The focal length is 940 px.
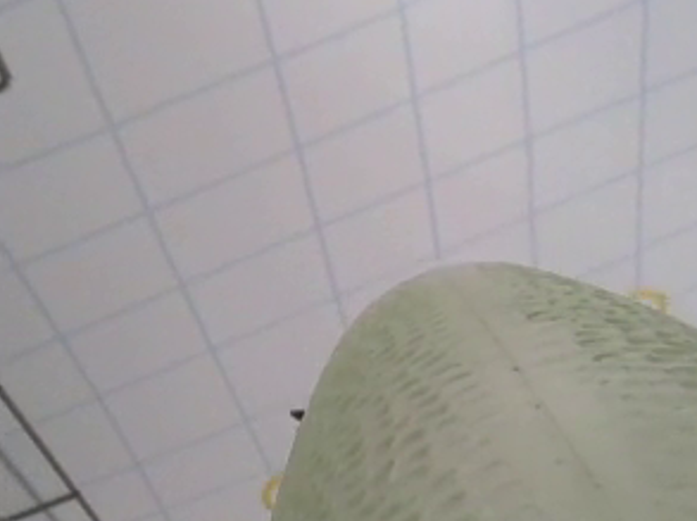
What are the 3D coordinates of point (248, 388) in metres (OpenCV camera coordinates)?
(-0.071, 0.091, 0.655)

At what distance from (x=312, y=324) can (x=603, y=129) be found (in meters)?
0.224

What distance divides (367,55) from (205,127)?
97 millimetres

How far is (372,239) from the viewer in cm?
61.3

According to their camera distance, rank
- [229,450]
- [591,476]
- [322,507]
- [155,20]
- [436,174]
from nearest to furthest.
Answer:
[591,476] < [322,507] < [155,20] < [436,174] < [229,450]

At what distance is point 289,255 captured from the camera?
1.955 feet

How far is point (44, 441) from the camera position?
2.013ft

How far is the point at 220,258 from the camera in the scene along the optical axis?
57.7 centimetres

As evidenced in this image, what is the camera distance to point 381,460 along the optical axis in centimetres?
10.2

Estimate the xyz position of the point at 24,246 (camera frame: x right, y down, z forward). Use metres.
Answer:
(-0.185, -0.009, 0.519)

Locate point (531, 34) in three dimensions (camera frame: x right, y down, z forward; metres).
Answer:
(0.102, -0.127, 0.564)

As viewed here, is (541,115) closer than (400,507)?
No

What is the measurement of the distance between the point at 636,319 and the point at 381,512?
0.053 meters

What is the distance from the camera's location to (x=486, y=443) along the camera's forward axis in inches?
3.68

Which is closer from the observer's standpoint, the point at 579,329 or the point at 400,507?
the point at 400,507

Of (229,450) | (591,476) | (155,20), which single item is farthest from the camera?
(229,450)

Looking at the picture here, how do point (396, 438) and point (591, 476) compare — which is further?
point (396, 438)

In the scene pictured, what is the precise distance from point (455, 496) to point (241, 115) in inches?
17.83

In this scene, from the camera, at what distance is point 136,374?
60.9cm

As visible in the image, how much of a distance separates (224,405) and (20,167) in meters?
0.243

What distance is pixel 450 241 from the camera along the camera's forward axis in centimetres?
64.0

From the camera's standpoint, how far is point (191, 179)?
21.07 inches

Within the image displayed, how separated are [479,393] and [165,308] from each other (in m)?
0.496
